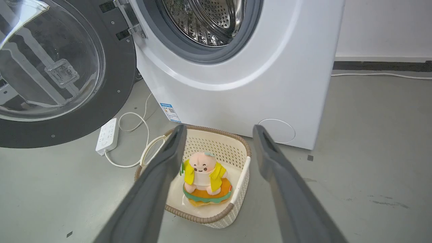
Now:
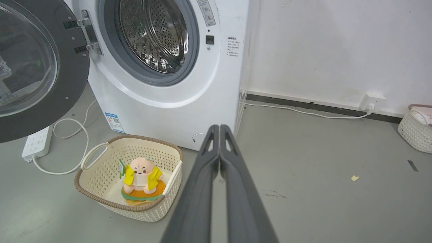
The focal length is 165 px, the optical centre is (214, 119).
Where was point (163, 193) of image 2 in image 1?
[231, 201]
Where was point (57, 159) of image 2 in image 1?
[124, 152]
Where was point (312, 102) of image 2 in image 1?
[428, 61]
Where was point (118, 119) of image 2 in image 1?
[173, 109]
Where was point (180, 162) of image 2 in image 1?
[248, 158]
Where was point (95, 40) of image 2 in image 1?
[136, 21]
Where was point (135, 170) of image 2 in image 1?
[195, 168]
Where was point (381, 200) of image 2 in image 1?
out of view
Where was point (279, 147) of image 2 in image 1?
[384, 131]
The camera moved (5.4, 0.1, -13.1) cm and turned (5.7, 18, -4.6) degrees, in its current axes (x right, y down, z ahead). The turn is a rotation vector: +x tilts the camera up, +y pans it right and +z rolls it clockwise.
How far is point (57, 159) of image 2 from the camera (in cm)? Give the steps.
In image 1: (124, 152)
Lens distortion: too large to triangulate
Estimated depth ~ 71.2 cm
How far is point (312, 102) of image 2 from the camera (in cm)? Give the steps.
In image 1: (428, 61)
Lens distortion: too large to triangulate
Estimated depth ~ 98.7 cm
